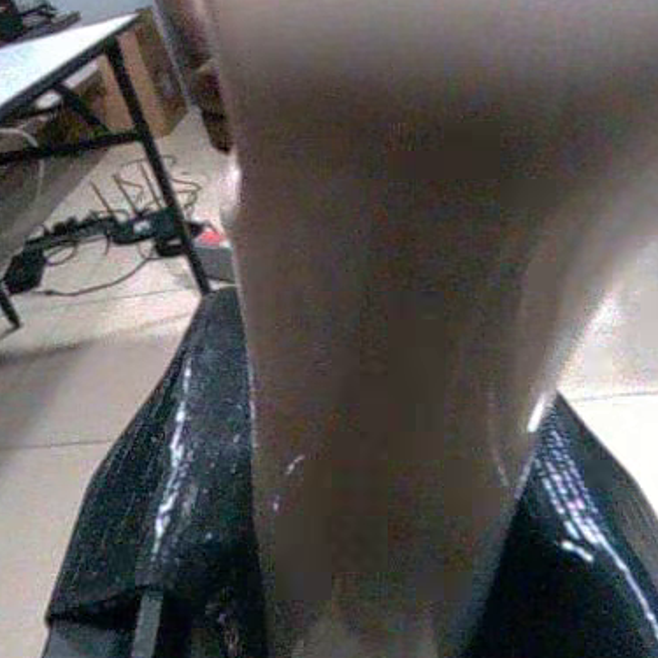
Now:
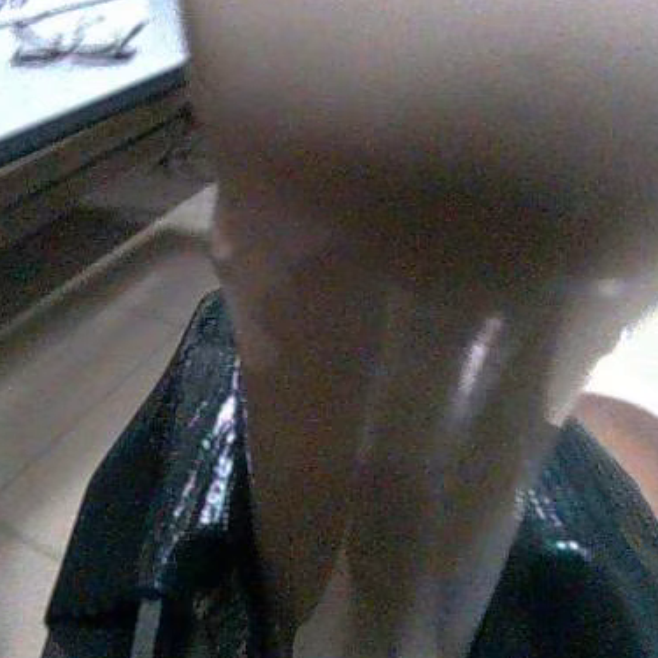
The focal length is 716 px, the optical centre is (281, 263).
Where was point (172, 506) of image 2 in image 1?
on the gripper
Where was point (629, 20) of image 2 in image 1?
out of view
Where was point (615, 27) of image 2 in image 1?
out of view
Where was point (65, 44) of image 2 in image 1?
out of view
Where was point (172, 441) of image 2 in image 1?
on the gripper
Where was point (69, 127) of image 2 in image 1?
out of view
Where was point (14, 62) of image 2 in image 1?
out of view
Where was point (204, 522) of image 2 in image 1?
moved
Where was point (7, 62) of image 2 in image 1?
out of view
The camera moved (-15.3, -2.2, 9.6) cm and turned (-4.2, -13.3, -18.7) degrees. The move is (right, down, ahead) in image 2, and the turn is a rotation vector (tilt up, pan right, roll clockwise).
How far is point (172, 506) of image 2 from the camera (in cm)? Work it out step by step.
Match in image 1: it moves with the camera, so can't triangulate
Estimated depth ≈ 5.8 cm
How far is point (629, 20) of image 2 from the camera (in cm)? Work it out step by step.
Match in image 1: out of view, so can't triangulate
Estimated depth ≈ 5.0 cm
